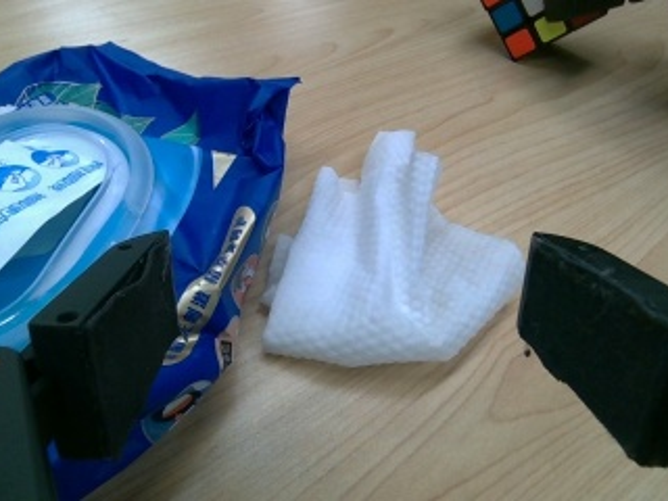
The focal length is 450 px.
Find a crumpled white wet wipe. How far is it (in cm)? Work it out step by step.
Position in the image: (387, 259)
Opposite edges: (307, 209), (453, 355)
Apparent span = √((453 - 307)² + (355 - 209)²) = 206 px
Real span ≈ 7.9 cm
Distance = focal length × real span / apparent span = 450 × 7.9 / 206 = 17.3 cm
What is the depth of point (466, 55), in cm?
29.9
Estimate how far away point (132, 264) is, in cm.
8.3
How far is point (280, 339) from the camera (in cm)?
15.0
